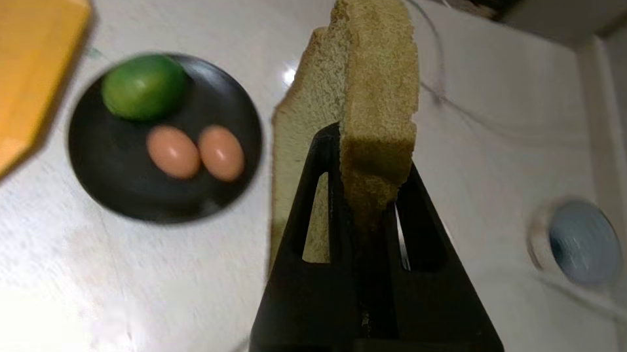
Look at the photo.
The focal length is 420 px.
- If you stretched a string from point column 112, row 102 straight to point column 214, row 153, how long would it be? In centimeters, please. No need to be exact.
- The real-world distance between point column 112, row 102 and point column 214, row 153 is approximately 11 centimeters.
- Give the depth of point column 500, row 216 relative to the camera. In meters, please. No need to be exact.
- Point column 500, row 216 has a depth from the camera of 0.58 meters.
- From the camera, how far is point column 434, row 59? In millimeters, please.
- The range from the camera to point column 434, row 59 is 628 millimeters.
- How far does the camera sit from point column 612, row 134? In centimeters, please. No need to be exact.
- Relative to the camera, point column 612, row 134 sits at a depth of 65 centimeters.
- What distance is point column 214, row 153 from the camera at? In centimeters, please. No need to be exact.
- The camera is separated from point column 214, row 153 by 44 centimeters.
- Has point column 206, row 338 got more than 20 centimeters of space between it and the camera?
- yes
